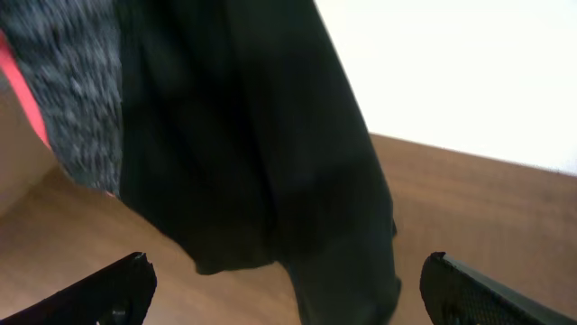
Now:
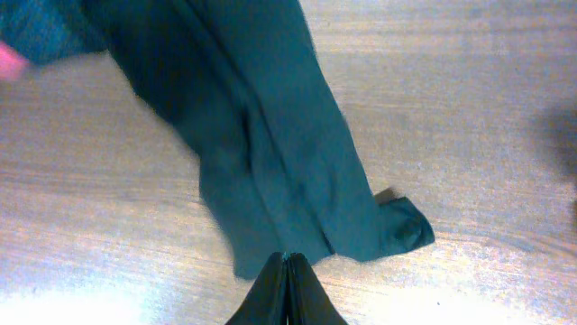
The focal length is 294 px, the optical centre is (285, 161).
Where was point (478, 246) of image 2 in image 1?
out of view
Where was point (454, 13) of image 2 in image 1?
[528, 194]
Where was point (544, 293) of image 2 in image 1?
out of view
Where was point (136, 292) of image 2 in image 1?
out of view
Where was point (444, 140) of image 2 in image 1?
hidden
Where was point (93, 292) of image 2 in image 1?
out of view
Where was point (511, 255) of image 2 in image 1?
out of view
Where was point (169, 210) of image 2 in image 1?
[264, 294]
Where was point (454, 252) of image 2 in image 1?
out of view
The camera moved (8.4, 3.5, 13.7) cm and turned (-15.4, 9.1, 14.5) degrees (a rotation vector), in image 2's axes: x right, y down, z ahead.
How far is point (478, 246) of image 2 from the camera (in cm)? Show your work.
Same point in image 1: out of view, so can't triangulate
Depth ~ 34.0 cm
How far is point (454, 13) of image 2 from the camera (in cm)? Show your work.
Same point in image 1: (528, 194)
Lens distortion: small
With the camera's turn undone = (528, 194) rotated by (15.4, -9.1, -14.5) degrees = (455, 64)
Disparity in y = 64 - 13 = 51 px
Pixels from centre = 64 - 161 = -97 px
Depth = (focal length * move down - pixels from centre * move ahead) / disparity = (294 * 3.5 - (-97) * 13.7) / 51 = (1029 - (-1328.9)) / 51 = 2357.9 / 51 = 46.2 cm
